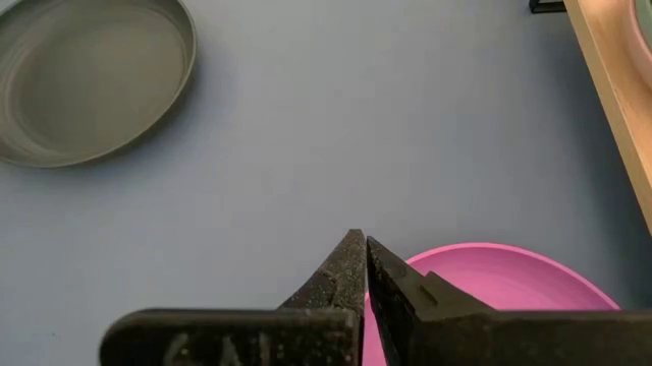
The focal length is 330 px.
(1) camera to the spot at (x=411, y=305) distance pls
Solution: 6 centimetres.
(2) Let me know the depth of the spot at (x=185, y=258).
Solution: 24 centimetres.
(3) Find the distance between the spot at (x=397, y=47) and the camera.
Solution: 29 centimetres.
